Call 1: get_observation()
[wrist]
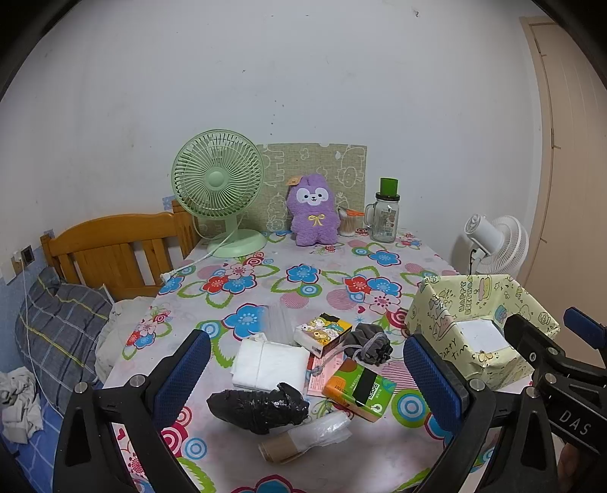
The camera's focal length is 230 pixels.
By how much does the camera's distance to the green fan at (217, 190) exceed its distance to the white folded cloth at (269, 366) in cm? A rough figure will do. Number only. 21
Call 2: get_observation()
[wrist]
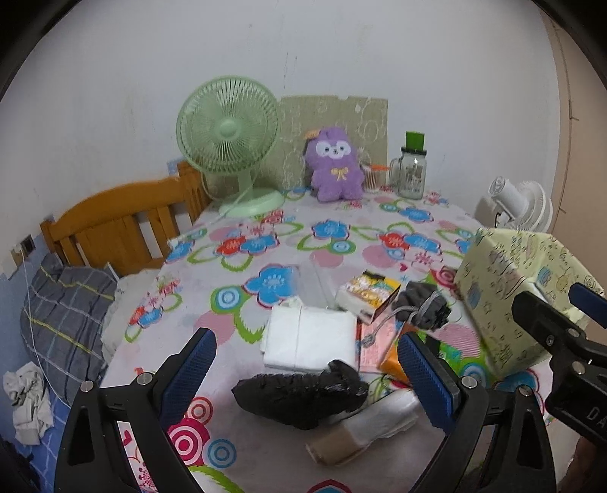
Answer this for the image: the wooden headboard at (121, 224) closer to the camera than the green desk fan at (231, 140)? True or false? False
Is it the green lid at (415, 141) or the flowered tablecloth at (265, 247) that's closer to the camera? flowered tablecloth
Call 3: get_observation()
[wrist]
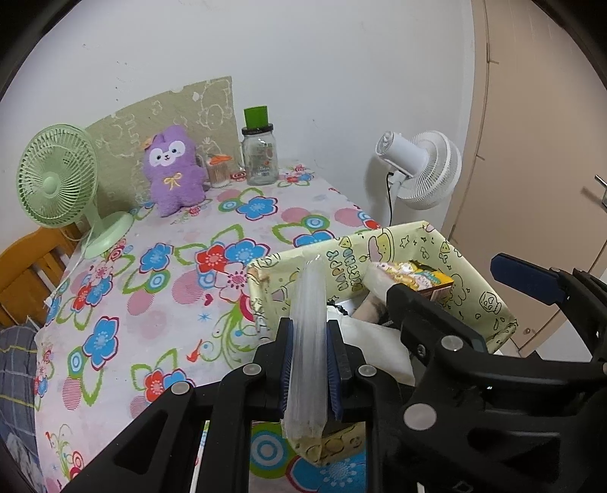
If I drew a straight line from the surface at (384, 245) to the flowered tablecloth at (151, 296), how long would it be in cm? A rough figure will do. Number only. 33
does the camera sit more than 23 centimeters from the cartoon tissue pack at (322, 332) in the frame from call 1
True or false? True
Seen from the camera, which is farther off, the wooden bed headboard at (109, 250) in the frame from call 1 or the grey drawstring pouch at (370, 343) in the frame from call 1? wooden bed headboard
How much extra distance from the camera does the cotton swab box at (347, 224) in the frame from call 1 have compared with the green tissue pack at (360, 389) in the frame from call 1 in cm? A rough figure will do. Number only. 47
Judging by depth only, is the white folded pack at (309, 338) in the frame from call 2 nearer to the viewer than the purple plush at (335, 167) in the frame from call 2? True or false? True
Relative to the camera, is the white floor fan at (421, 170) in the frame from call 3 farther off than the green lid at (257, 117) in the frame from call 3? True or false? True
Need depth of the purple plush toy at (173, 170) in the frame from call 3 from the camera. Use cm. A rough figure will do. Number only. 43
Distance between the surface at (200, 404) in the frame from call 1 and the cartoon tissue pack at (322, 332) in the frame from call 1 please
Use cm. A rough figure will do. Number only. 19
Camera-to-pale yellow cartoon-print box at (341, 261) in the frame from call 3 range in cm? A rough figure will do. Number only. 22
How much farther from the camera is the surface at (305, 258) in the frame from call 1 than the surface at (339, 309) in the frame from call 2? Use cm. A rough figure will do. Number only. 31
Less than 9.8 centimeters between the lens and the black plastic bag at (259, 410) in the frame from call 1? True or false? False
